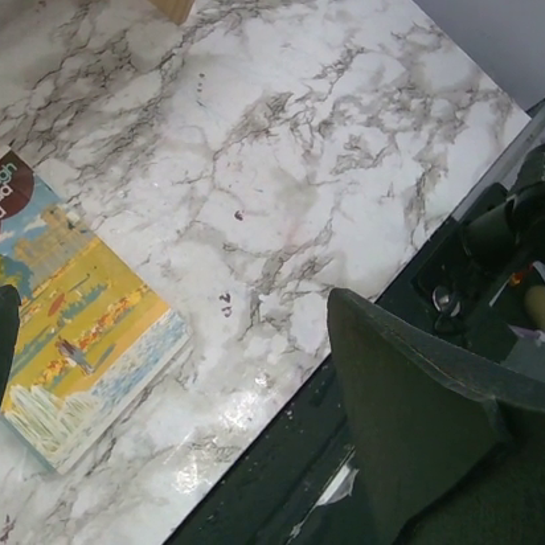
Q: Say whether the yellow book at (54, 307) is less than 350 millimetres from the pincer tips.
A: yes
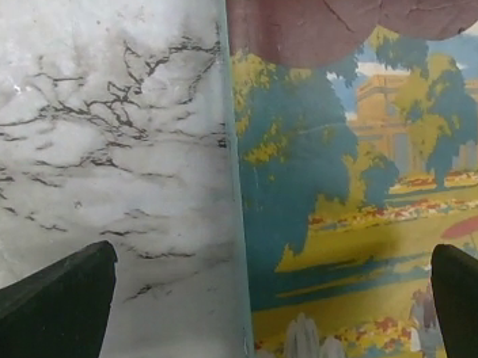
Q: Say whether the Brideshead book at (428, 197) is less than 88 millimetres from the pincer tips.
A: yes
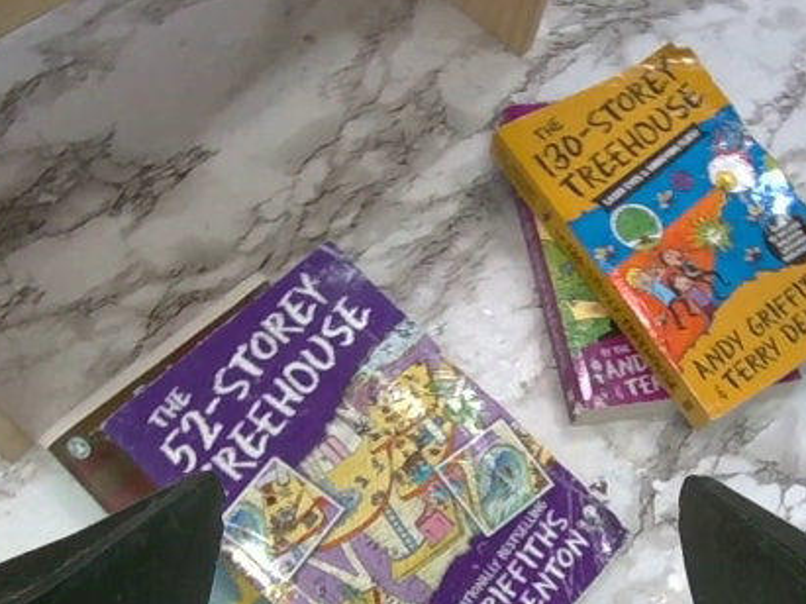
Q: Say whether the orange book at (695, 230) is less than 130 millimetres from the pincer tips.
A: no
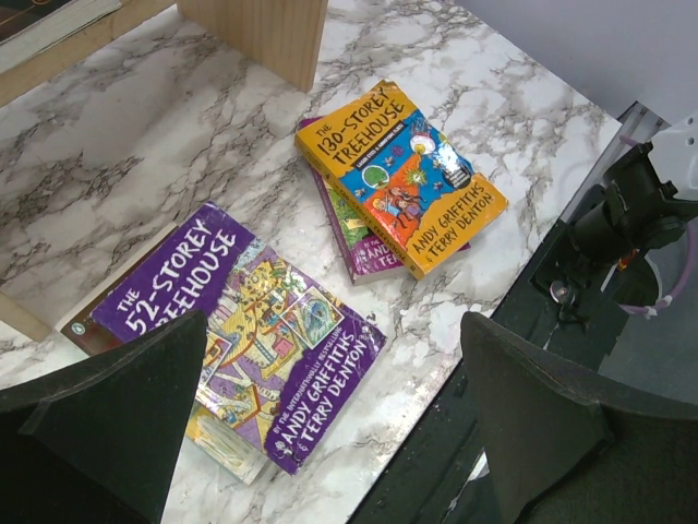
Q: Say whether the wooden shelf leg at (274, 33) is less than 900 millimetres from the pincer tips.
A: yes
